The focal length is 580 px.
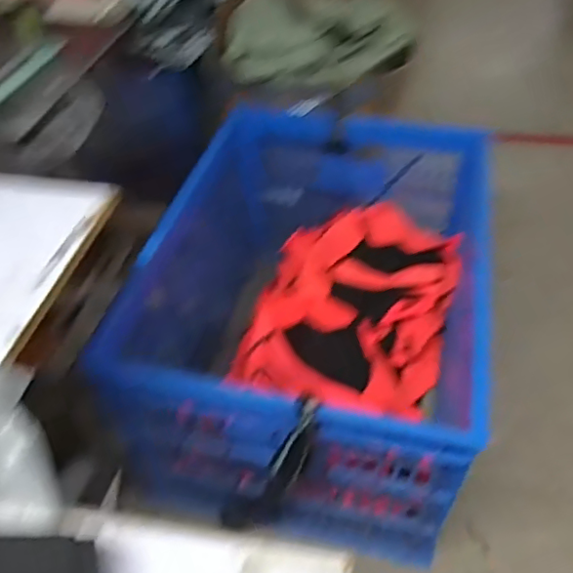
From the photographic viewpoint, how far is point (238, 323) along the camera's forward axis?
58.69 inches

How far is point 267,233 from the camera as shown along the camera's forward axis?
1568mm

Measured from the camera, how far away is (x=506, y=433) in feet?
4.181

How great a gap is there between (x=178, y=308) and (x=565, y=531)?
91.5cm

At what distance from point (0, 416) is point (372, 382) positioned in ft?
2.814

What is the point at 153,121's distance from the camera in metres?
1.477

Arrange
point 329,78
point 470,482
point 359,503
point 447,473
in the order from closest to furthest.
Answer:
point 447,473, point 359,503, point 470,482, point 329,78

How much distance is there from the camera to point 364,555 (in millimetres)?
1143

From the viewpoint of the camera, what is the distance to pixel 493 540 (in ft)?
3.803

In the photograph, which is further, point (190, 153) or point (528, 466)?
point (190, 153)

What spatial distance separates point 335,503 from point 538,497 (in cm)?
45.6

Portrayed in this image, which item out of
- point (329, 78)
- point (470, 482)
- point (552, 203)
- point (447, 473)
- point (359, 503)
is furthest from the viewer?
point (552, 203)

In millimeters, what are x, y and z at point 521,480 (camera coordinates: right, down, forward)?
(496, 408, 1225)

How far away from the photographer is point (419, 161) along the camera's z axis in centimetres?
140.3

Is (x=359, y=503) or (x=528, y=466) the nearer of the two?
(x=359, y=503)

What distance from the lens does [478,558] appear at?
1.136 meters

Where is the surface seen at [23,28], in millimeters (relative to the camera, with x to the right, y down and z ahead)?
(-618, -608, 1342)

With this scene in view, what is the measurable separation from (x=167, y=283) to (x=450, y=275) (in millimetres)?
614

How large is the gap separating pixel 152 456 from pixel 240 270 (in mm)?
552

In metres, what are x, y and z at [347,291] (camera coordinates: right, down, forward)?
(0.142, 0.010, 1.324)

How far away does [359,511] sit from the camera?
107.3cm

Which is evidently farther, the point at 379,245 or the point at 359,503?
the point at 379,245

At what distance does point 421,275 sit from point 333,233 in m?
0.249
